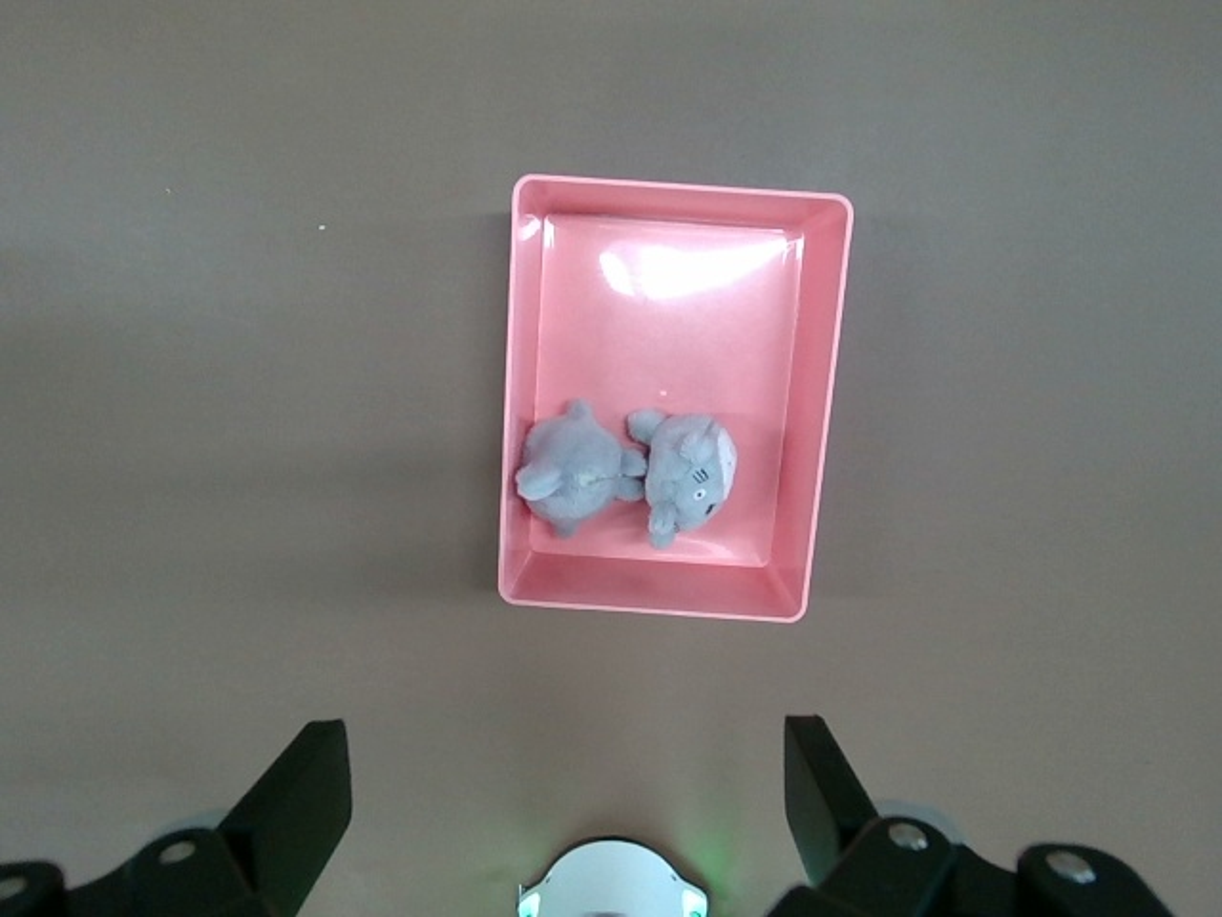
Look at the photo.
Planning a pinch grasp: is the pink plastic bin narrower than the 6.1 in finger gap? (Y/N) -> N
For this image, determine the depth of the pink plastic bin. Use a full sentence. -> The depth of the pink plastic bin is 24.7 in.
